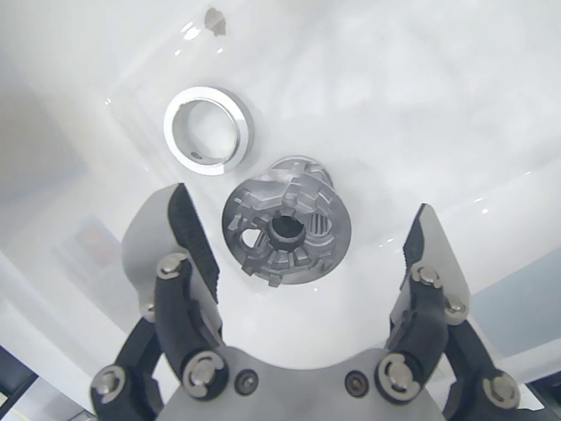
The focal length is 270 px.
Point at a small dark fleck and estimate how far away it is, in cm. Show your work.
Location: (214, 21)
Endpoints: (215, 8), (215, 36)
Apparent span = 36 − 8 = 28 px
Physical span ≈ 1.3 cm
Depth = focal length × physical span / apparent span = 270 × 1.3 / 28 = 12.5 cm
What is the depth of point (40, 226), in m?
0.193
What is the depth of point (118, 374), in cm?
7.0
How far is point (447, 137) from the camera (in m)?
0.142
